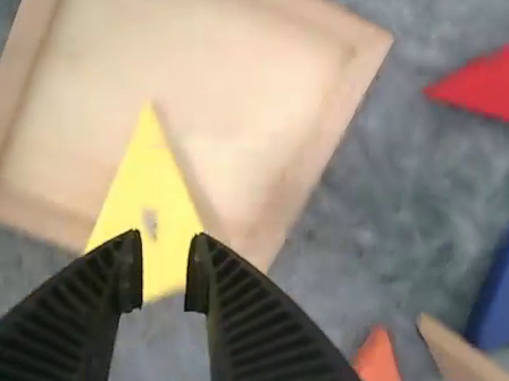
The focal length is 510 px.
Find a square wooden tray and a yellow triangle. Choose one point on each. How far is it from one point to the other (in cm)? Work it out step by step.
Square wooden tray: pixel (256, 69), depth ≈ 18.6 cm
Yellow triangle: pixel (149, 201), depth ≈ 19.4 cm
Gap across the image ≈ 6.3 cm
Depth gap = 19.4 - 18.6 = 0.8 cm
Total distance = √(gap across the image² + depth gap²) = √(6.3² + 0.8²) = 6.4 cm
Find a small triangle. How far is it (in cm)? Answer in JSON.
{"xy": [462, 364], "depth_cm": 21.1}
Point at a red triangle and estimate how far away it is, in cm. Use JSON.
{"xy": [498, 86], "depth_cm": 18.6}
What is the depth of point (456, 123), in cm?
19.8
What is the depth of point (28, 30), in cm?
17.2
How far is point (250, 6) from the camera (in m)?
0.18
